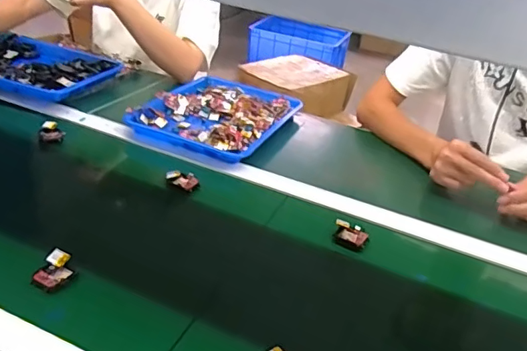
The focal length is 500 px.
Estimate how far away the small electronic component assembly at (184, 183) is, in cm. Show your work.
Opposite edges: (165, 174), (199, 187)
Actual size ≈ 5.6 cm
Apparent size = √((199 - 165)² + (187 - 174)²) = 36 px
Depth = focal length × actual size / apparent size = 500 × 5.6 / 36 = 77.8 cm
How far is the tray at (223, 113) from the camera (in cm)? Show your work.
Opposite edges: (123, 120), (301, 103)
Actual size ≈ 36.0 cm
Apparent size = √((301 - 123)² + (120 - 103)²) = 179 px
Depth = focal length × actual size / apparent size = 500 × 36.0 / 179 = 100.6 cm
